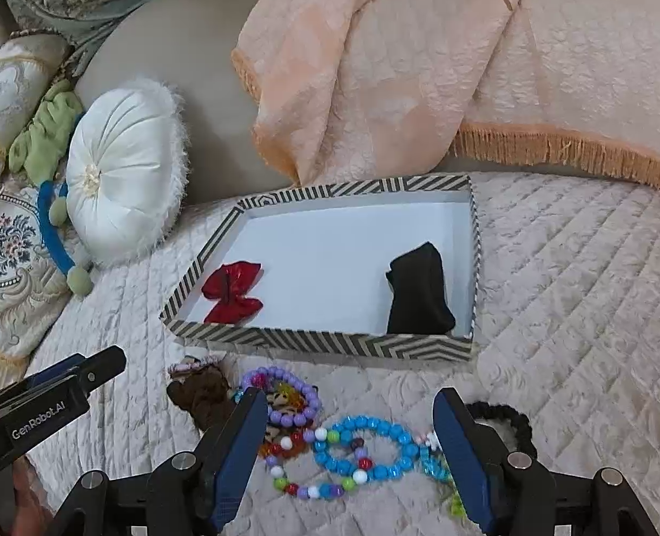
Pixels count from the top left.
### Given the brown scrunchie at column 199, row 397 and the red bow clip at column 233, row 292, return the one closer to the camera.
The brown scrunchie

### how far is the round white cushion at column 124, row 178 from the red bow clip at column 233, row 292 in real life
Answer in centimeters.
Approx. 35.6 centimeters

### Which of these two is further from the camera: the striped-edged tray at column 321, row 343, the round white cushion at column 124, row 178?
The round white cushion

### how far past the peach fringed throw at column 478, row 45 is the spot at column 136, row 184, depth-wise
Answer in centimeters.
Approx. 19.9 centimeters

### Tell me the distance from the viewpoint to the spot at column 140, row 340. Answer in centimeters.
Approx. 39.2 centimeters

